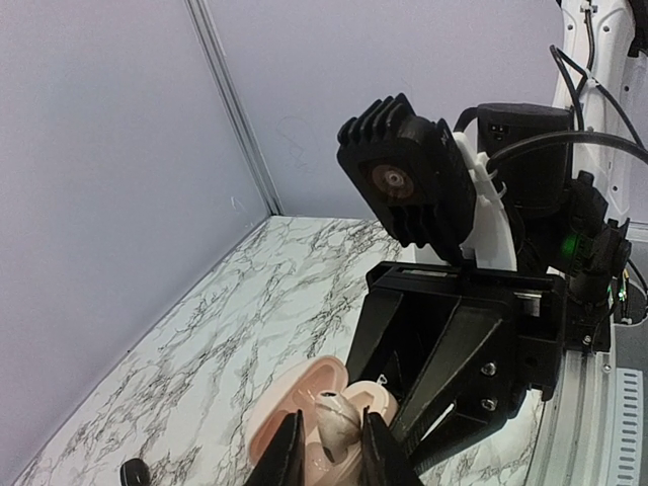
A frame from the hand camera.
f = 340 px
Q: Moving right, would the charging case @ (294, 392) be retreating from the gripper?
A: No
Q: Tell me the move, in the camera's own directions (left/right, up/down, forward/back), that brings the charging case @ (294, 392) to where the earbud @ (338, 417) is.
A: 1.5 cm right, then 0.4 cm down, then 1.0 cm back
